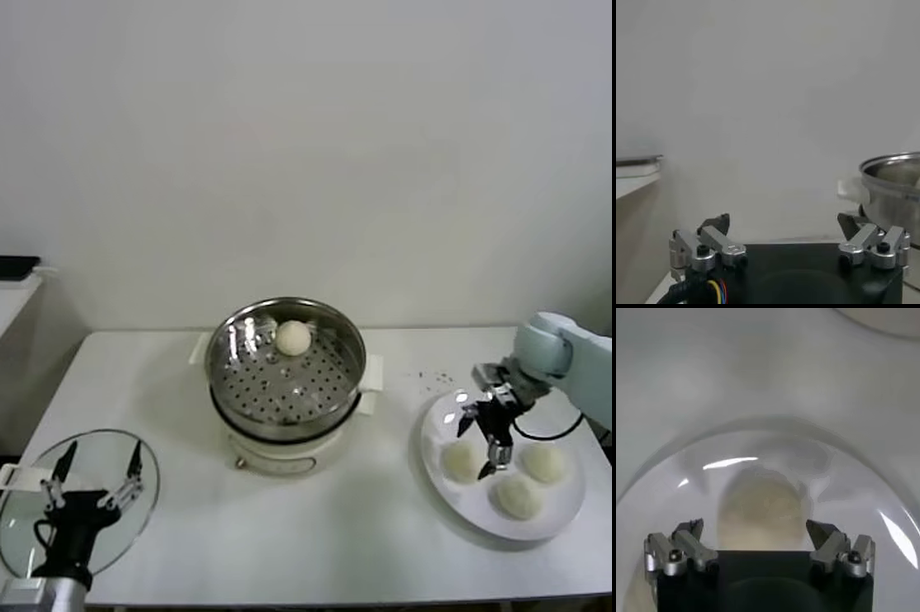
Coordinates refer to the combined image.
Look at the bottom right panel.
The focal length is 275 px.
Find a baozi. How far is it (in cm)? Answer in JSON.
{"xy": [765, 507], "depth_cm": 25.8}
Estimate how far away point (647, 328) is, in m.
0.31
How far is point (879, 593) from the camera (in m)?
0.24
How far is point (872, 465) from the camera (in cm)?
27.0
